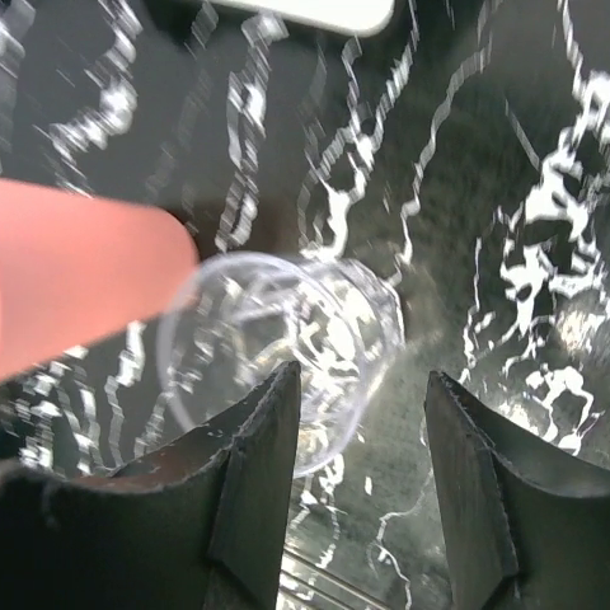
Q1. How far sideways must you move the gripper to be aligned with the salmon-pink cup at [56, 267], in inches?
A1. 4.5 left

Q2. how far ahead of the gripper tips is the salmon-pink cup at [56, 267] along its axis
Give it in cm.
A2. 5.2

